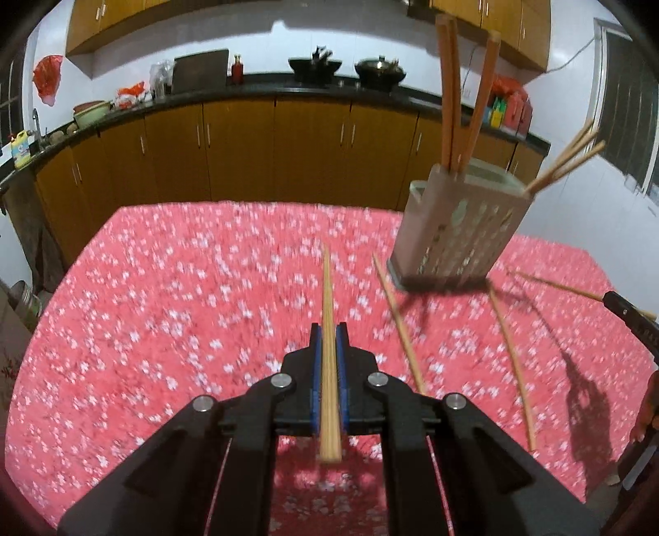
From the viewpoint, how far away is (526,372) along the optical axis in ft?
0.650

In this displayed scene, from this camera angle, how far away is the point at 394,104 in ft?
3.535

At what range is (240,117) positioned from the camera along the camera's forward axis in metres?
1.046

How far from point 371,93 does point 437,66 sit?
0.843m

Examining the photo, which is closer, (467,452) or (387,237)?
(467,452)

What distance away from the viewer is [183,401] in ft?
0.510

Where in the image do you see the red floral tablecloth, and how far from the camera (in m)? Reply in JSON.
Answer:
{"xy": [185, 297], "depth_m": 0.231}

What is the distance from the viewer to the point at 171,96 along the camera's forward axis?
1085 millimetres

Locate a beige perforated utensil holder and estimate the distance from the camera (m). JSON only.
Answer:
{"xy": [456, 231], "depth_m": 0.219}

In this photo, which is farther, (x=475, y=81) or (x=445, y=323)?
(x=475, y=81)

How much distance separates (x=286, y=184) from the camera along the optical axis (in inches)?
53.05

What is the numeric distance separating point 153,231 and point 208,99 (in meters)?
1.074

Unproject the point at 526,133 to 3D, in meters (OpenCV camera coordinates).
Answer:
(1.573, -1.078, 1.326)

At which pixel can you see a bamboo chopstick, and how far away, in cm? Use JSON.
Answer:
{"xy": [327, 312], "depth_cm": 13.4}

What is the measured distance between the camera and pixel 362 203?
148.2cm

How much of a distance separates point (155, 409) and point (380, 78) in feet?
5.382

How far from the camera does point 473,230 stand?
0.220 metres

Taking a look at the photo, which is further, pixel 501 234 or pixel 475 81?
pixel 475 81

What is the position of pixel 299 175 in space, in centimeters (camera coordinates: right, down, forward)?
(-16.3, -51.1, 132.0)

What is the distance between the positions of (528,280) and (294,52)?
180.1 centimetres
